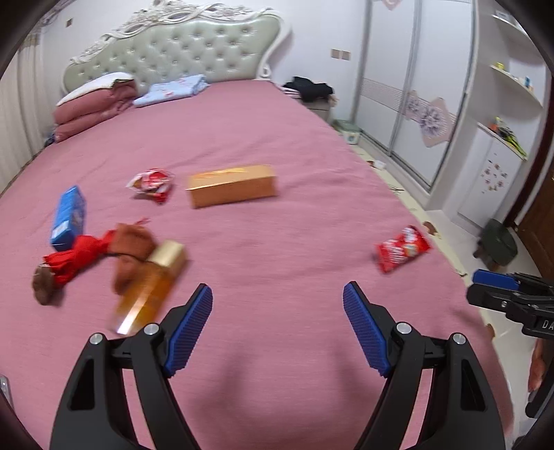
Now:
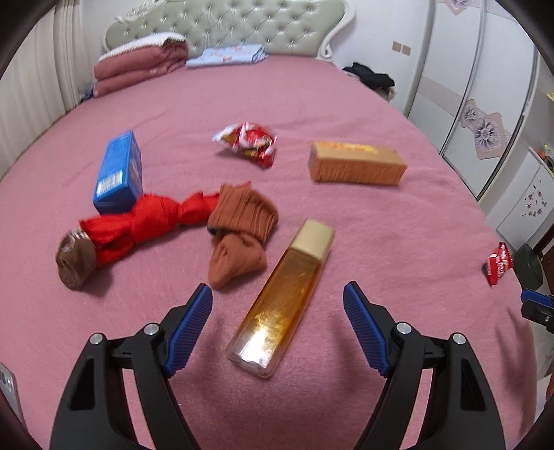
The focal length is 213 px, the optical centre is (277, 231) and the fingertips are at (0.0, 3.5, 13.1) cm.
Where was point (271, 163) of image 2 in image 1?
[166, 198]
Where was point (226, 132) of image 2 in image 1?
[134, 179]
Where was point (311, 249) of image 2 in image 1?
[161, 261]
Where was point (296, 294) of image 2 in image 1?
[148, 293]
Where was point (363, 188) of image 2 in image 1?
[237, 205]
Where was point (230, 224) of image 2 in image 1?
[117, 250]
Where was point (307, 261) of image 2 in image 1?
[157, 270]
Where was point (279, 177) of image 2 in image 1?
[171, 209]
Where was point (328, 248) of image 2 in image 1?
[180, 259]
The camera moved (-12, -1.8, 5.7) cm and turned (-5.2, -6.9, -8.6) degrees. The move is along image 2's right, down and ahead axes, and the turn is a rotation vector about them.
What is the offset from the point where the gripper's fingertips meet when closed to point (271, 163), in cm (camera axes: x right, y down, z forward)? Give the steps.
Same point in image 1: (166, 198)
Lens distortion: too large to triangulate
Depth: about 25.5 cm
Right of the camera: about -0.8 cm
Down from the camera: about -8.4 cm
From the fingertips = (right, down, depth) - fingertips = (-0.8, -8.4, 25.5) - (0.0, 3.5, 13.1) = (-0.8, -11.9, 12.4) cm
Between the fingers? no
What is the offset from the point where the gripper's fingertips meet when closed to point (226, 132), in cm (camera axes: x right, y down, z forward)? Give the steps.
Same point in image 1: (134, 179)
Lens distortion: too large to triangulate
Depth: about 25.5 cm
Right of the camera: about -6.7 cm
Down from the camera: about -13.1 cm
From the fingertips = (right, down, depth) - fingertips = (-6.7, -13.1, 25.5) - (0.0, 3.5, 13.1) = (-6.7, -16.6, 12.4) cm
Between the fingers? no
